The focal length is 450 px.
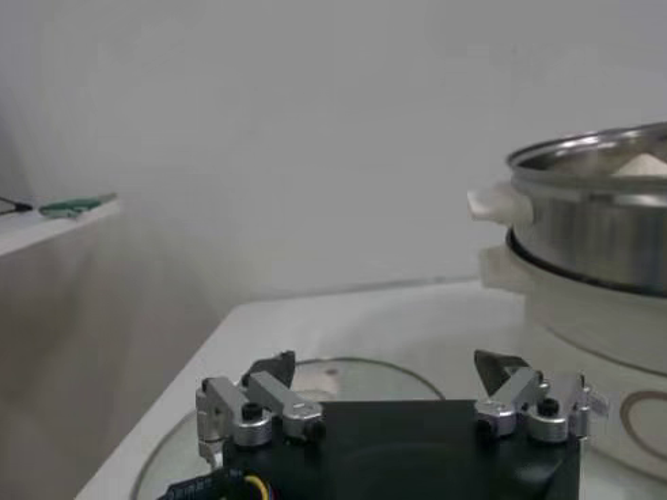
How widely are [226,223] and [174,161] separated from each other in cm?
12.4

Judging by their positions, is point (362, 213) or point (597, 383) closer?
point (597, 383)

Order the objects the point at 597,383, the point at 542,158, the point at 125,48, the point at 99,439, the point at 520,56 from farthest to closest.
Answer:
the point at 99,439, the point at 125,48, the point at 520,56, the point at 542,158, the point at 597,383

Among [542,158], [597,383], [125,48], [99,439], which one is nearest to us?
[597,383]

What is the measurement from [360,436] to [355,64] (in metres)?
0.578

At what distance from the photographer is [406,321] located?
1.968 feet

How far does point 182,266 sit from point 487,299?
1.634ft

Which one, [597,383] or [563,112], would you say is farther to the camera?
[563,112]

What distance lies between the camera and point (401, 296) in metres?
0.681

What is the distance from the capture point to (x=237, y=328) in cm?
67.7

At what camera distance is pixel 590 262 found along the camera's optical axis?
0.905ft

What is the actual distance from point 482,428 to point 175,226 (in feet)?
2.242

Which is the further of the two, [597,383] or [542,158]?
[542,158]

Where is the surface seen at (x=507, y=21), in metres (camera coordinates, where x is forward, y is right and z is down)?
(0.580, 0.233, -0.305)

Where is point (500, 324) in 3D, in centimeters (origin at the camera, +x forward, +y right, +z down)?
(54.8, 21.1, 9.3)

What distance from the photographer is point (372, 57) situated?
62.5 centimetres

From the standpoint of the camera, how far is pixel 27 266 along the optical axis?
0.819 meters

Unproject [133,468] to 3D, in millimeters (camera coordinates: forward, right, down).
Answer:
(423, -185, 203)

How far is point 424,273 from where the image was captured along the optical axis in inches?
27.79

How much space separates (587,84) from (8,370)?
1.122 meters

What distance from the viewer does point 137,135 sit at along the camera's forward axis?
2.353 ft

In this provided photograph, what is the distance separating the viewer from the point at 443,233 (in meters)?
0.682

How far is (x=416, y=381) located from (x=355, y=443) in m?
0.321
